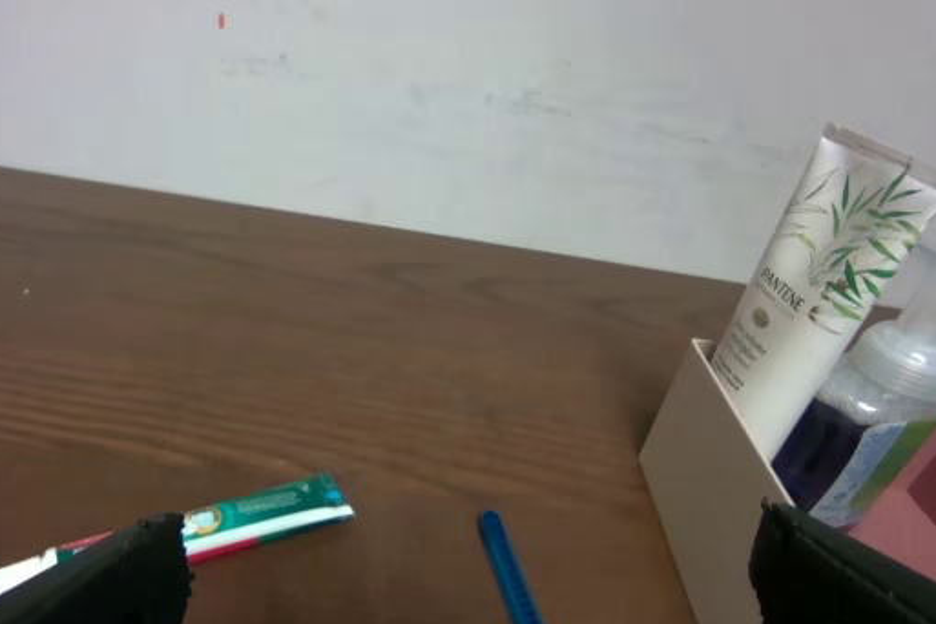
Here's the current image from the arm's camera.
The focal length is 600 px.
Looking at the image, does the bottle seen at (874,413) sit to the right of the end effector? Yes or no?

yes

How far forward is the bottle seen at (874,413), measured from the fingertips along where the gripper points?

about 16.3 centimetres

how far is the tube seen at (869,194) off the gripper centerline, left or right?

16.4 centimetres to the right

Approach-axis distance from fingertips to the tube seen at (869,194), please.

about 16.5 centimetres

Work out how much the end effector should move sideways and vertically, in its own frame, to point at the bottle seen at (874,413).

19.7 centimetres to the right, 8.6 centimetres down

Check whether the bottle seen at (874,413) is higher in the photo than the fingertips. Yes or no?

yes

